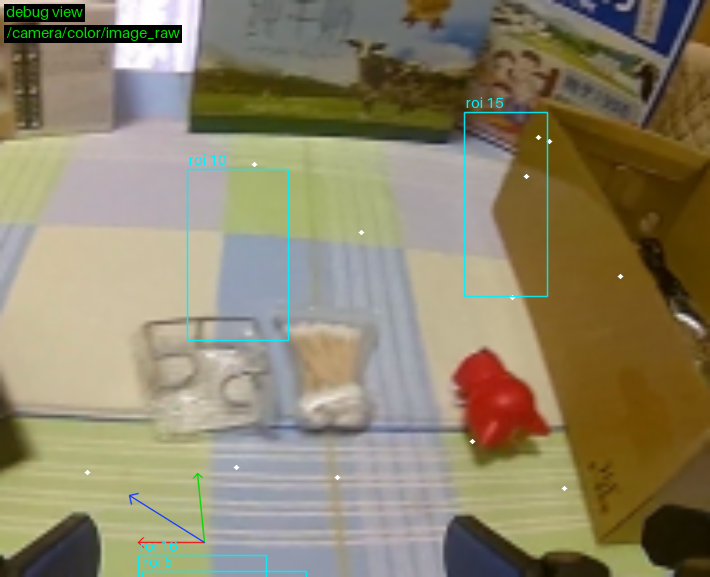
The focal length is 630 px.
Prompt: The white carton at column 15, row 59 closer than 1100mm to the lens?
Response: Yes

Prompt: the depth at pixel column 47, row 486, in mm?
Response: Its depth is about 293mm.

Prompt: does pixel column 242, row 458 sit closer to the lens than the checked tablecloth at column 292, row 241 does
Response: Yes

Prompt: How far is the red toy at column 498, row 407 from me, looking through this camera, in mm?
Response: The red toy at column 498, row 407 sits about 369mm away.

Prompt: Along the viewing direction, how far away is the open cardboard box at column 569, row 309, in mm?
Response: I'd say 431mm.

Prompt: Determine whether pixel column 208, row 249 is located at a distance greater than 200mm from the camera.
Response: Yes

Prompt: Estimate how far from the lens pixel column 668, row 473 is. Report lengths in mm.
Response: Close to 300mm.

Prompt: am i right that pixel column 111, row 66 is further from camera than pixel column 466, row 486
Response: Yes

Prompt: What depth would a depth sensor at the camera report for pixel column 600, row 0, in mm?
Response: About 554mm.

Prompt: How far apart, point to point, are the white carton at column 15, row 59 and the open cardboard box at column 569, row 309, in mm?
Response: 484mm

